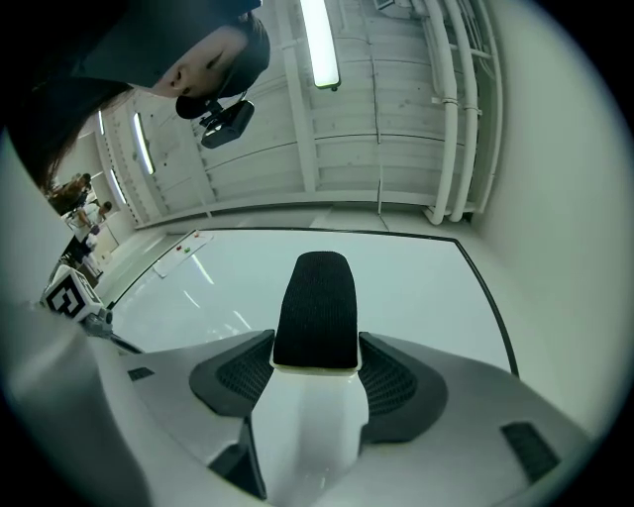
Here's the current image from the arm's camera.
1. Is the breadth of the felt smaller than 10 centimetres? Return a boolean.
True
2. Estimate the distance from the camera to the felt.
10.6 centimetres.
